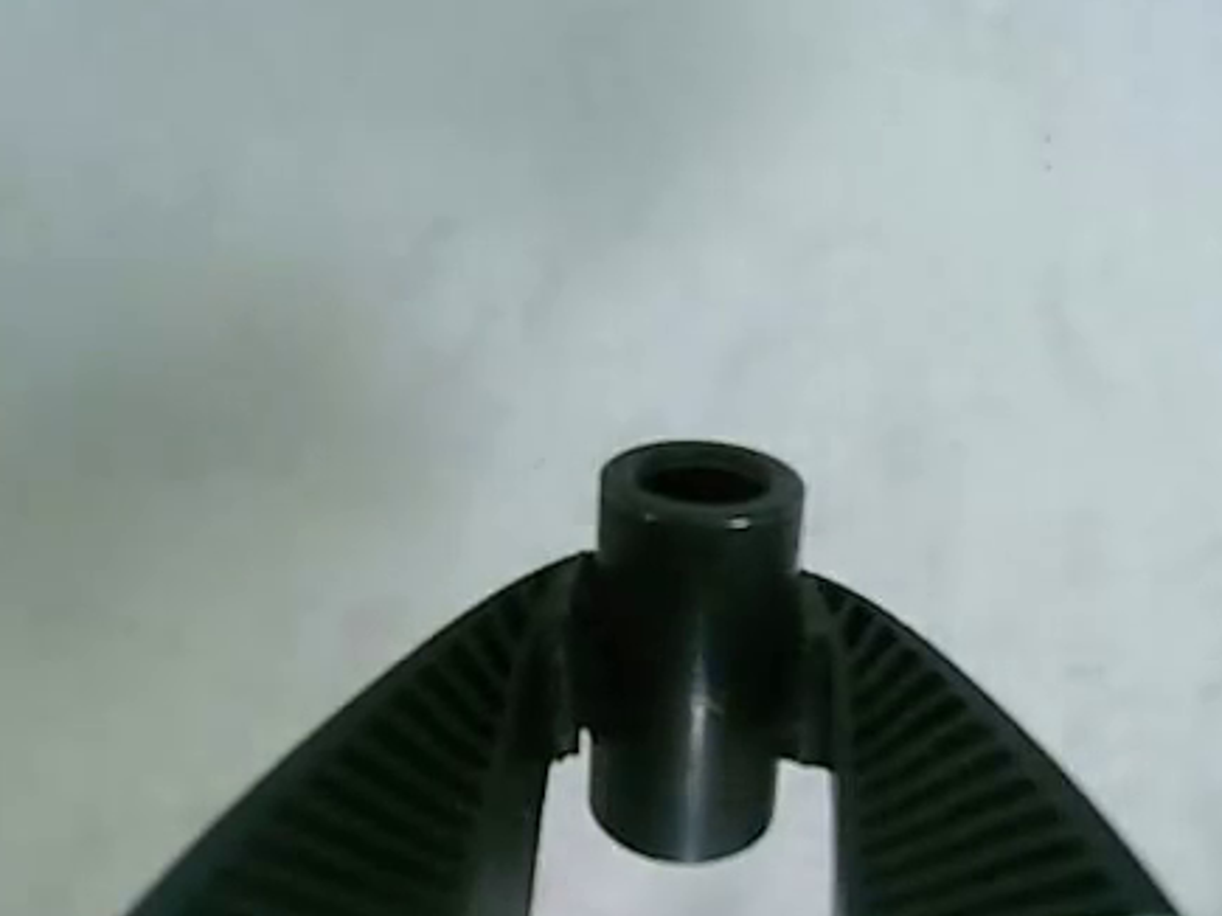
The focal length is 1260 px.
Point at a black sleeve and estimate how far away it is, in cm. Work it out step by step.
Location: (698, 647)
Opposite edges: (672, 860), (705, 442)
Apparent size = sqrt((705 - 672)^2 + (860 - 442)^2) = 419 px
Real size ≈ 4.2 cm
Distance = focal length * real size / apparent size = 1260 * 4.2 / 419 = 12.6 cm
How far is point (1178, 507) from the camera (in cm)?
18.7
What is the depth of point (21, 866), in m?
0.20
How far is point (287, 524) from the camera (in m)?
0.18
